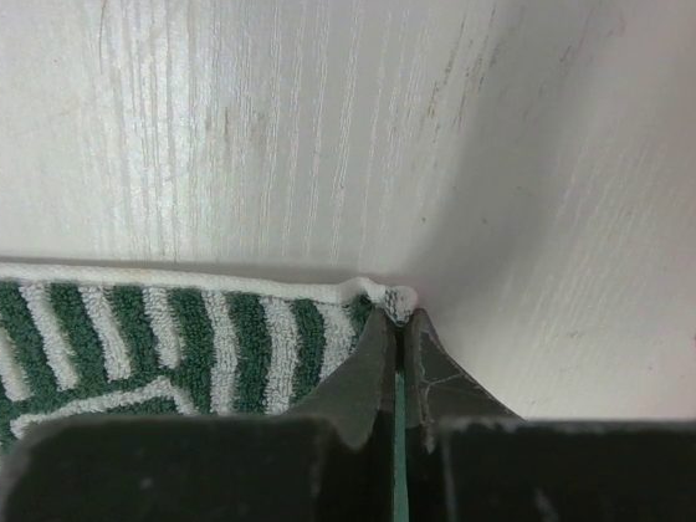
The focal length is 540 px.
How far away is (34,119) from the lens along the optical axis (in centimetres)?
13.3

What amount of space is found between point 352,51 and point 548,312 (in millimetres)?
88

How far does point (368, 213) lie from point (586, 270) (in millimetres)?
61

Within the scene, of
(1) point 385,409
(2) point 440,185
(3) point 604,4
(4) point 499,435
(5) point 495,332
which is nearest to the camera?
(4) point 499,435

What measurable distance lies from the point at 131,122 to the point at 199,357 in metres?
0.068

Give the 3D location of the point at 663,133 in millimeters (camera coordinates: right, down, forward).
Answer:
(75, -30, 120)

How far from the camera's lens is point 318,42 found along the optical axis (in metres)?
0.118

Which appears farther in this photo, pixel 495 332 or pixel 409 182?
pixel 495 332

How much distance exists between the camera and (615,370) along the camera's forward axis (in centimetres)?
15.7

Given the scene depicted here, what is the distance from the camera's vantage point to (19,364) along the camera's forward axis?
0.168m

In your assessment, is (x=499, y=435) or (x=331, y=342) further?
(x=331, y=342)

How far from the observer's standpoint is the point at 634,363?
15.5 centimetres

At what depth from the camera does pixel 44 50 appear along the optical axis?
0.125m

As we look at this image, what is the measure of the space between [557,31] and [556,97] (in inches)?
0.56

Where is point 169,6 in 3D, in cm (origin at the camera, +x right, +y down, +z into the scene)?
(-3.7, -5.4, 11.7)

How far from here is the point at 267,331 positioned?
0.156 meters

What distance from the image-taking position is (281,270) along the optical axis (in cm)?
14.9

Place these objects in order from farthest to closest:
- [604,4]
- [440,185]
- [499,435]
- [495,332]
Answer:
1. [495,332]
2. [440,185]
3. [604,4]
4. [499,435]

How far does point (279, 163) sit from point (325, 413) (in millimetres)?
72

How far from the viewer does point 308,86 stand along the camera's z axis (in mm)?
123

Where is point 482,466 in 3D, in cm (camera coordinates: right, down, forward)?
(0.8, 1.3, 3.2)

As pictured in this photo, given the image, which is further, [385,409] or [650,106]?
[650,106]

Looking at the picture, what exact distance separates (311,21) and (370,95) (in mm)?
20
